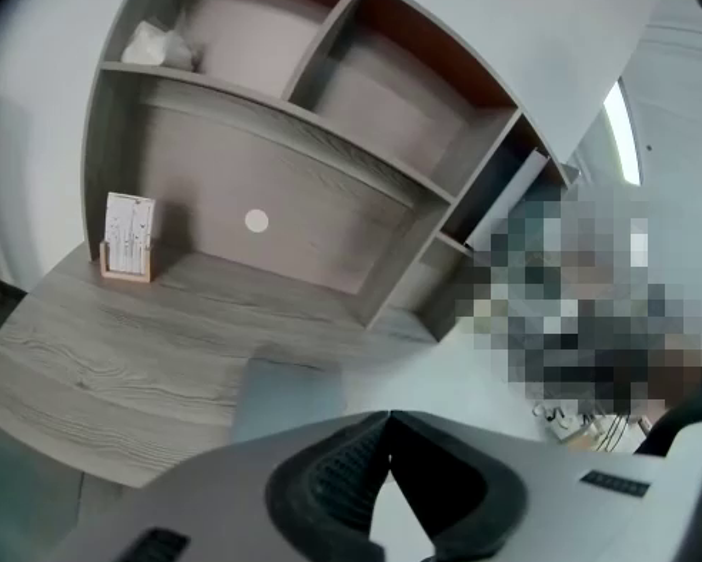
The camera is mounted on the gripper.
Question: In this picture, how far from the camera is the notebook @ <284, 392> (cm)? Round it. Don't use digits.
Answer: Twenty-nine centimetres

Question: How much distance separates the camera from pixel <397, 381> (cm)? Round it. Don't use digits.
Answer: Forty-one centimetres

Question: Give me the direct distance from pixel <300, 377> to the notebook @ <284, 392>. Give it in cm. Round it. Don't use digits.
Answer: Four centimetres

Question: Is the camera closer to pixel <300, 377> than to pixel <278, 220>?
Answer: Yes

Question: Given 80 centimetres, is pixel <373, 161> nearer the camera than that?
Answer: Yes

